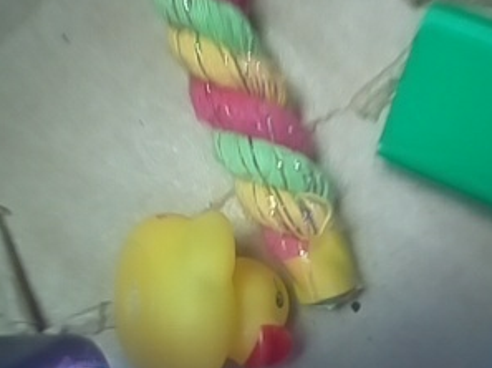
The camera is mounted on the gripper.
(1) Quick one: is the yellow duck at (197, 305) under 1.4 centimetres wide? Answer yes or no.
Solution: No
